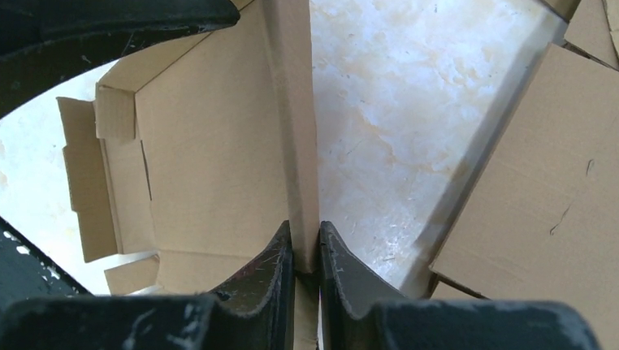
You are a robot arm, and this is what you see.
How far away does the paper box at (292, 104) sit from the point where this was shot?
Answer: ~4.7in
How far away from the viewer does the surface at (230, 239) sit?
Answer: ~8.1in
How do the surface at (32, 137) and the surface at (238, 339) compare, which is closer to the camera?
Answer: the surface at (238, 339)
